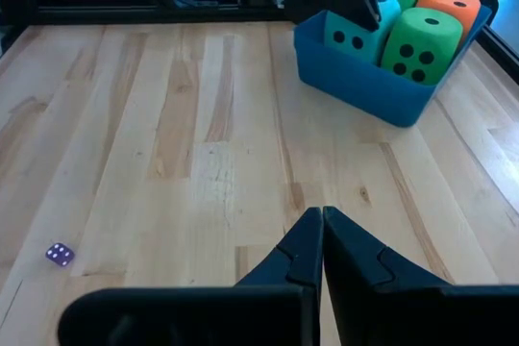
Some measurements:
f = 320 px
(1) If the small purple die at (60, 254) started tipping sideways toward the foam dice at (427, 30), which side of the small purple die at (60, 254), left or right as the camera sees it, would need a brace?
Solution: right
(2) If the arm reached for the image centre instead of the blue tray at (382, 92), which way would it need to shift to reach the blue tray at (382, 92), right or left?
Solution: right
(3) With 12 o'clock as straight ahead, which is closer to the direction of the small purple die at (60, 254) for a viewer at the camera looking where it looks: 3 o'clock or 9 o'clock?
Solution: 9 o'clock
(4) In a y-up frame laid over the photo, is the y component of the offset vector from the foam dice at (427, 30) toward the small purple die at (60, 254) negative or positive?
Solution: negative
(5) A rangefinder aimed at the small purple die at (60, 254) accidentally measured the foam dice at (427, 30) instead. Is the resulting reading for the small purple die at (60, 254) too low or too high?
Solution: too high
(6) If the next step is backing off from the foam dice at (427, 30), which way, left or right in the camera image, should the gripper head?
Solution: left
